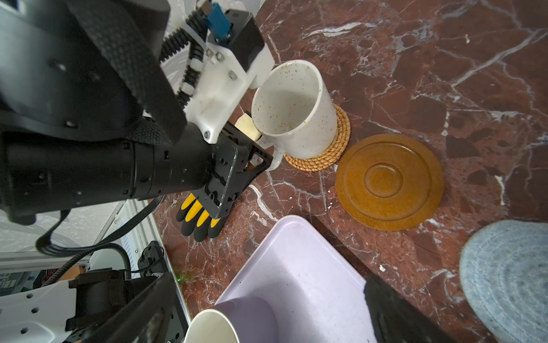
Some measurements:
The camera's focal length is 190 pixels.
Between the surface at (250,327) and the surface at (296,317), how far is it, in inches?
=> 2.7 in
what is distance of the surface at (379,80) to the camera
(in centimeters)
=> 26.9 cm
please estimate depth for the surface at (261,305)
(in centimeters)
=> 26.1 cm
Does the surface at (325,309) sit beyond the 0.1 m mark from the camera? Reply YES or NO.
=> YES
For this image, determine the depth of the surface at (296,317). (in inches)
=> 9.8 in
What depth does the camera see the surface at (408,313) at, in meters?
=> 0.067 m
